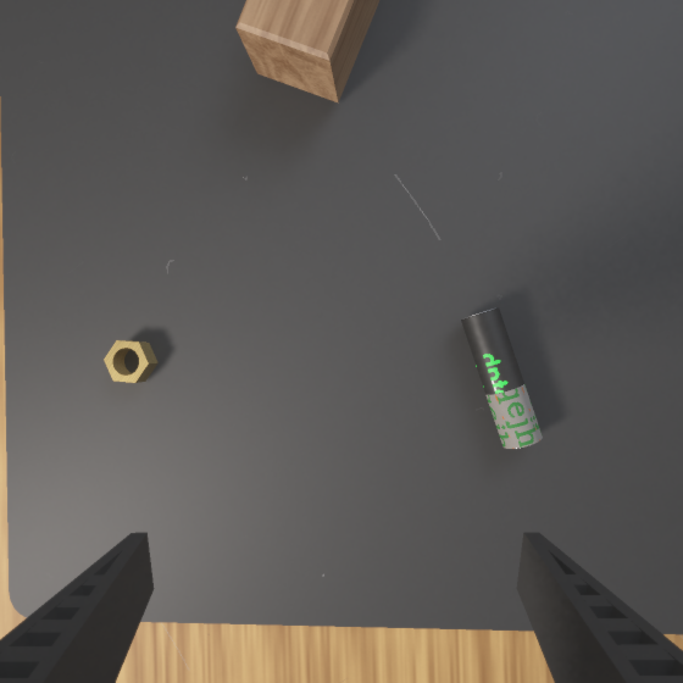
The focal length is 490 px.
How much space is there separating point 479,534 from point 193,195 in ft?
0.58

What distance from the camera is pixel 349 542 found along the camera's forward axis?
0.19 metres

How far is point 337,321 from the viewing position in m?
0.19

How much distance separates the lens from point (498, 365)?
0.568ft

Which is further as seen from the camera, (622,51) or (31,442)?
(31,442)

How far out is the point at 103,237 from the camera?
203mm

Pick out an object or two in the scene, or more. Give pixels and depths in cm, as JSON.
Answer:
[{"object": "battery", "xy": [501, 379], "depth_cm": 17.3}, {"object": "nut", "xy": [118, 361], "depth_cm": 19.7}]

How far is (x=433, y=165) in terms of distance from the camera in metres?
0.19

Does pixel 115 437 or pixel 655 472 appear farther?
pixel 115 437

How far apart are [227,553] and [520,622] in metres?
0.12

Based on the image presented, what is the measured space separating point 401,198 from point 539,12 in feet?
0.29

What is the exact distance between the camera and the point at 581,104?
18.6cm

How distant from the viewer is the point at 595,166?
18.5 cm

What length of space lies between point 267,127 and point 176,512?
0.527 ft

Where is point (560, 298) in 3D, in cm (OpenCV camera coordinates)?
(8.3, -1.6, 18.5)

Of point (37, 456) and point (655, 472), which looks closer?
point (655, 472)

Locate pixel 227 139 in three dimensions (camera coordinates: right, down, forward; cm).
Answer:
(-4.6, -8.2, 19.9)

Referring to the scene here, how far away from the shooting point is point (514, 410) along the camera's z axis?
0.17 m
